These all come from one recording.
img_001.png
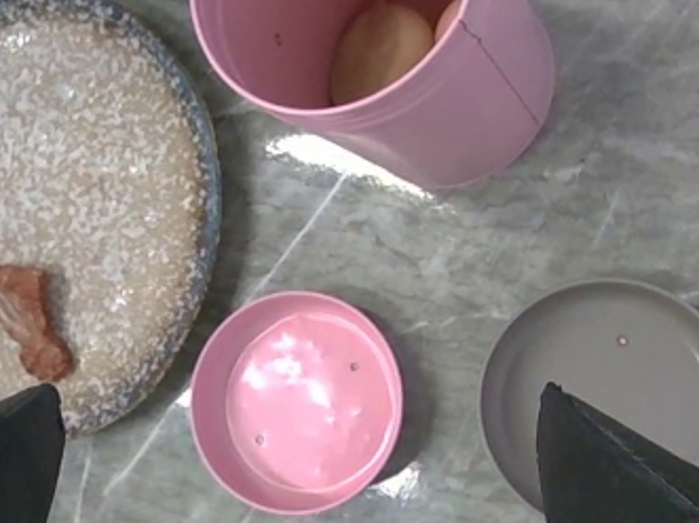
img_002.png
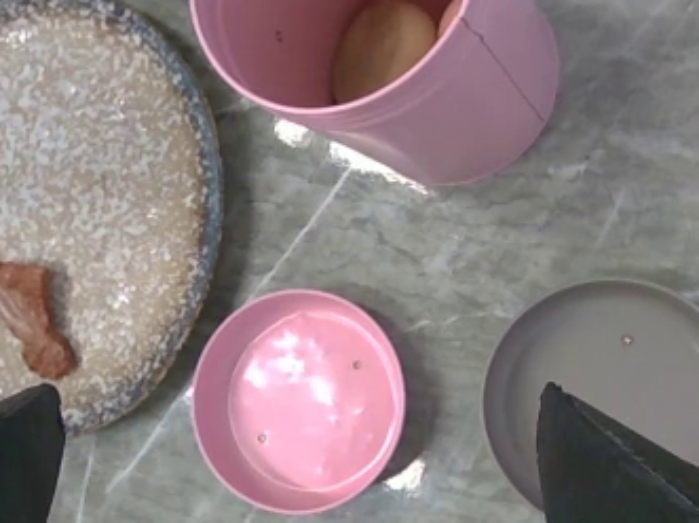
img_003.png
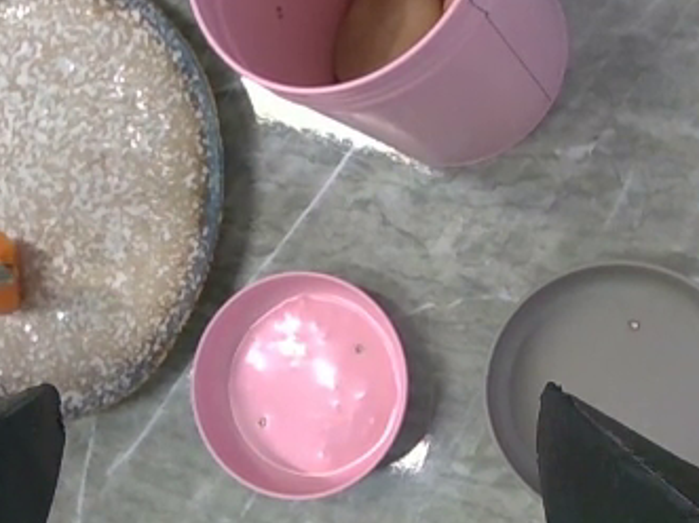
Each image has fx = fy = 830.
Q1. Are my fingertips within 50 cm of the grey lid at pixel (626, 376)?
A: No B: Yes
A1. B

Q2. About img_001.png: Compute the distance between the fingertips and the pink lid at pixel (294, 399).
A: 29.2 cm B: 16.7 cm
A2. A

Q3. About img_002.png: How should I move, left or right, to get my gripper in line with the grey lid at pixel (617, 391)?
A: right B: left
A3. A

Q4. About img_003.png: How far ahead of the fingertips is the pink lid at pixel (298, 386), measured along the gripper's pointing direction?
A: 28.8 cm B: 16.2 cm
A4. B

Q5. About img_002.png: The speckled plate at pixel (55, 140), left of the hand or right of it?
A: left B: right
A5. A

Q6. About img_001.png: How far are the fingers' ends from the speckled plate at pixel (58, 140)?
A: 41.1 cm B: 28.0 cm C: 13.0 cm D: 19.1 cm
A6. A

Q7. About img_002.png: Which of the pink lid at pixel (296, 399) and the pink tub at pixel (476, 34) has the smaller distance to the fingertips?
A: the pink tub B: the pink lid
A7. A

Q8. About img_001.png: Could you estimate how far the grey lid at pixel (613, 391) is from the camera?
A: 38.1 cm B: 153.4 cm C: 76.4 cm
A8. A

